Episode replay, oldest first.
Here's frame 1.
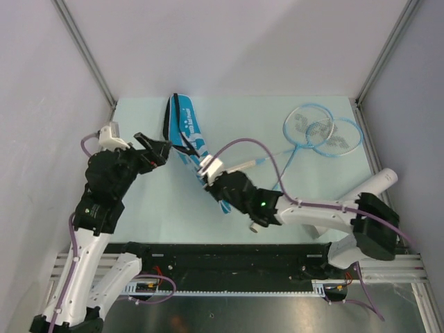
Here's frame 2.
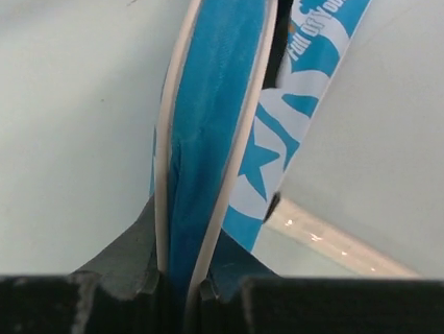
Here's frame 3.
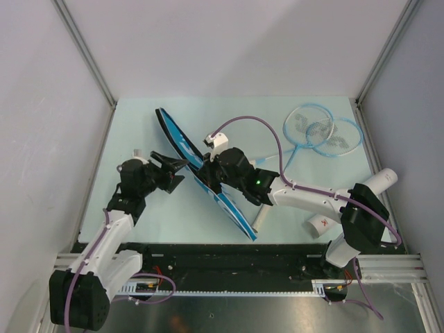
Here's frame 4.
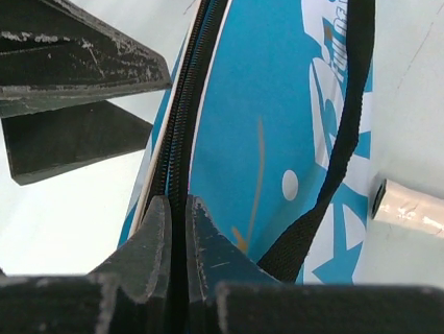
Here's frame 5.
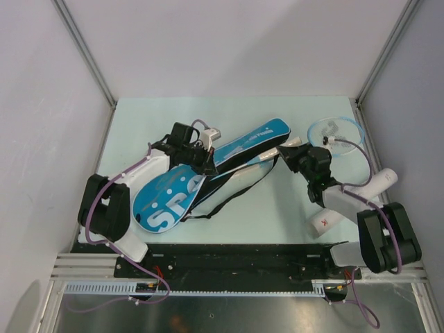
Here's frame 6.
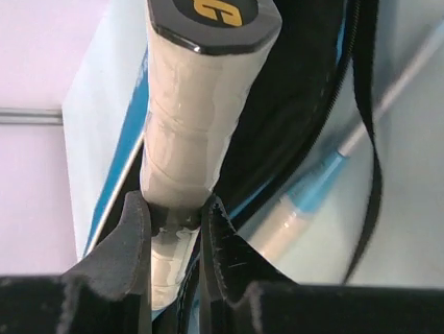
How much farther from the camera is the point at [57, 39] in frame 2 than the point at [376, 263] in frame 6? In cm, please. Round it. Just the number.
13

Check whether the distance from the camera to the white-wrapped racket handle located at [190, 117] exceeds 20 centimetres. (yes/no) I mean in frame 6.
No.

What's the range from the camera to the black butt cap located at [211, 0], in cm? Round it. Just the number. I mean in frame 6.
9

